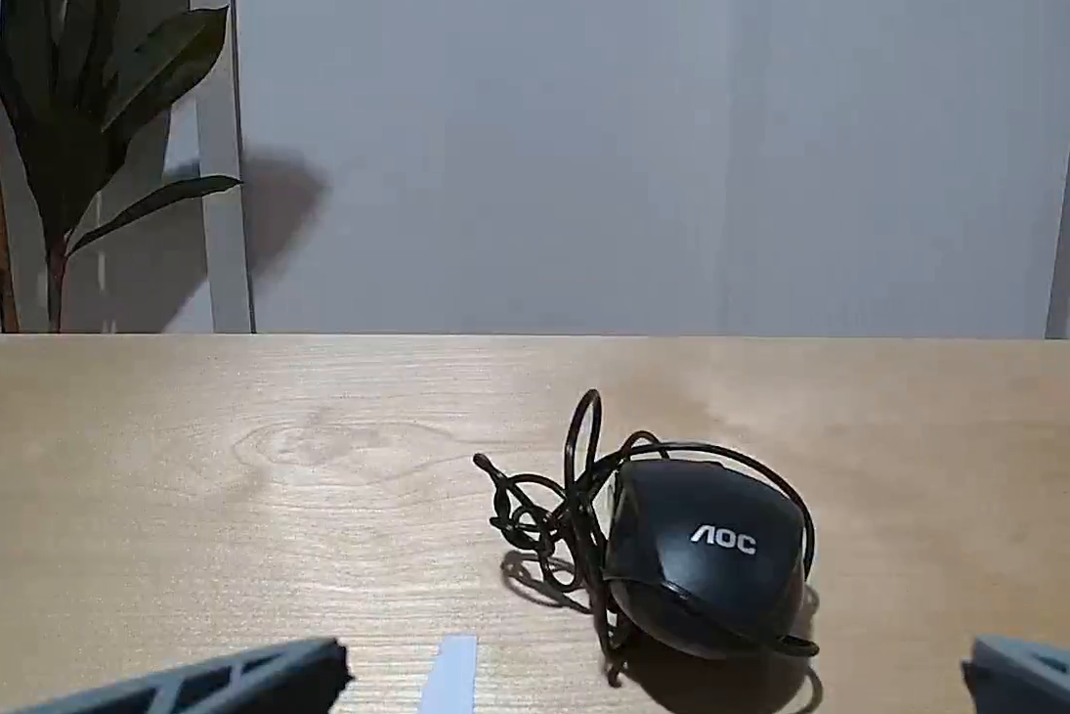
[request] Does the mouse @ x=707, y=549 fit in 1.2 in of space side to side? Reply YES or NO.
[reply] NO.
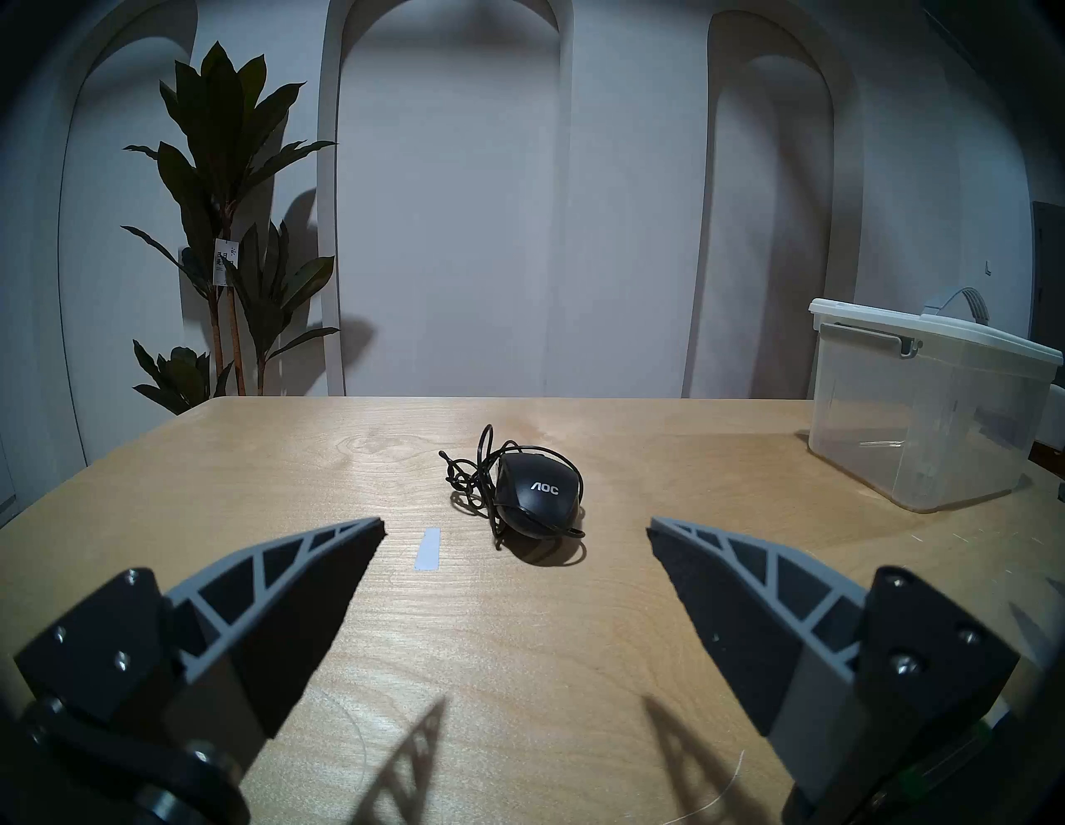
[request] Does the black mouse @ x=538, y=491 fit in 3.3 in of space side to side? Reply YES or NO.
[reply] YES.
